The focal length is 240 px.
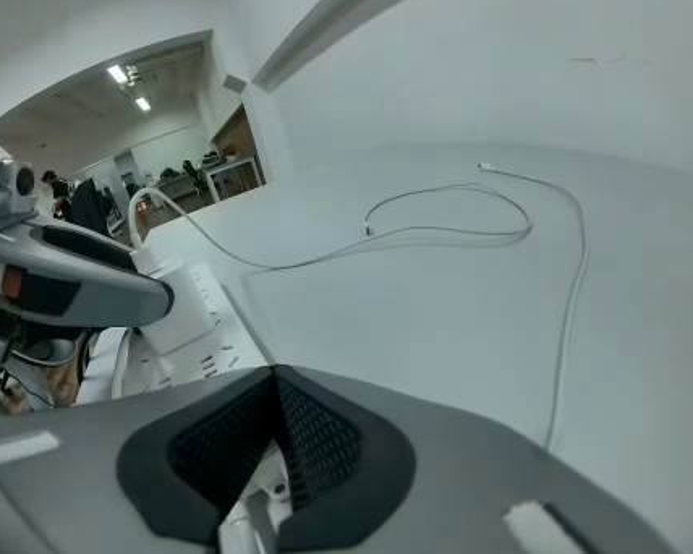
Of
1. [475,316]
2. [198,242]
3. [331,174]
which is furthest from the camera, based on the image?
[331,174]

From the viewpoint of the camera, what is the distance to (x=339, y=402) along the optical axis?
0.077 m

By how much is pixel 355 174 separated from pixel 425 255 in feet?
1.420

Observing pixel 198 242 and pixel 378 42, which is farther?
pixel 378 42

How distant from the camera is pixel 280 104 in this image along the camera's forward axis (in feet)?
6.398

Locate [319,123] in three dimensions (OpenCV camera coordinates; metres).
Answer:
(-0.156, -1.145, 1.618)

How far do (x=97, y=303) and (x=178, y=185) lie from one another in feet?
19.351

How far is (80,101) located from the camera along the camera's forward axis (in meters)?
2.226

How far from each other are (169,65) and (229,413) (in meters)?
6.244

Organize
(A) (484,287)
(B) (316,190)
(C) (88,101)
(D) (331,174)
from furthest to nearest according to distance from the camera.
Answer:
(C) (88,101) > (D) (331,174) > (B) (316,190) > (A) (484,287)

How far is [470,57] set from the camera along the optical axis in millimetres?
647

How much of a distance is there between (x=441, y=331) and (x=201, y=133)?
20.120ft

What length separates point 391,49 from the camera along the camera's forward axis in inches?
33.41

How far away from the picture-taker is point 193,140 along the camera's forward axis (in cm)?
421.0

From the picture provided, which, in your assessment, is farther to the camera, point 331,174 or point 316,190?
point 331,174

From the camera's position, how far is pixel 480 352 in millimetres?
145

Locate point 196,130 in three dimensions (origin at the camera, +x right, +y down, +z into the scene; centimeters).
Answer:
(-323.8, -330.9, 416.1)

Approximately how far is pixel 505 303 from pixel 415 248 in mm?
107

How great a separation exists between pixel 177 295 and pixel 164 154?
6148 millimetres

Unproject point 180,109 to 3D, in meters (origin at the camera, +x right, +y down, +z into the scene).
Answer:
(-3.534, -3.755, 3.806)

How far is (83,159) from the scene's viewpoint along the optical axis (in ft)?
9.729

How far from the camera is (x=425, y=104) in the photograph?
90.3 centimetres

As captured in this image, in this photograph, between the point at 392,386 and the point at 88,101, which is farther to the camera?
the point at 88,101
